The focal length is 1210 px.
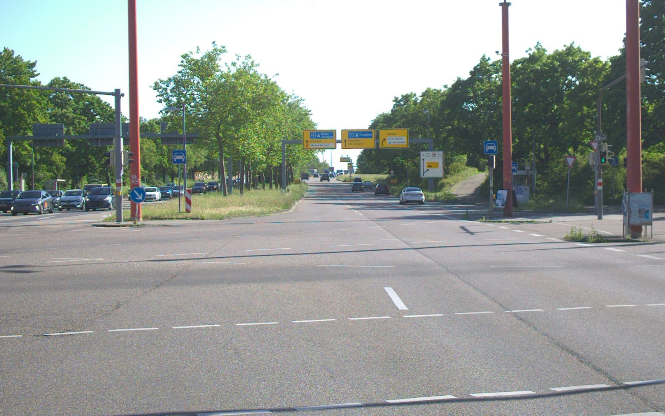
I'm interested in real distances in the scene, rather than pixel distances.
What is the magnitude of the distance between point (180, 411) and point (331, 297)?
8434 mm

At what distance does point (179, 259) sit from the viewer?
24220mm

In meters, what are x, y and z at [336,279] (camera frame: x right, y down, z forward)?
(0.07, 1.15, 19.70)

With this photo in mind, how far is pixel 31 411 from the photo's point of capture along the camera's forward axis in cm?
822

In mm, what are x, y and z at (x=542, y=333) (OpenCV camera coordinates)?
(2257, 1337, 12986)

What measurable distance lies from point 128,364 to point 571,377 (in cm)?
384

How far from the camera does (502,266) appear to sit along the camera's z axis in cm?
2238

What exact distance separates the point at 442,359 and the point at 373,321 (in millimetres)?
2978

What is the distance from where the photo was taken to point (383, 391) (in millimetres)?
9058

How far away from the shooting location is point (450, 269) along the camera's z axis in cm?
2179

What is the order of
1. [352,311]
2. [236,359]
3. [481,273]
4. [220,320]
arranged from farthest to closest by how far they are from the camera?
[481,273], [352,311], [220,320], [236,359]

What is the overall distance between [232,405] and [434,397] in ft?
5.12

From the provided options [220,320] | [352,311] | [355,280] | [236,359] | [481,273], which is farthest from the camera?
[481,273]

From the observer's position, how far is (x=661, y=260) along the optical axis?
23908 millimetres

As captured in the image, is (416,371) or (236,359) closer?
(416,371)

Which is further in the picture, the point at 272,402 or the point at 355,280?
the point at 355,280

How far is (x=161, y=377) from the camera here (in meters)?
9.81

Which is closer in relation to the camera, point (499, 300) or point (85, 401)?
point (85, 401)

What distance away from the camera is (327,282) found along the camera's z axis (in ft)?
62.0

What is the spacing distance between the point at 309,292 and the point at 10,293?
424 centimetres

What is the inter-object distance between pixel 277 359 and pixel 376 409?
263 centimetres

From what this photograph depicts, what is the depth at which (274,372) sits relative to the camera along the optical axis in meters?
10.2

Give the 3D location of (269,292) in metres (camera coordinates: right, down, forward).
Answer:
(-0.89, 1.19, 17.15)
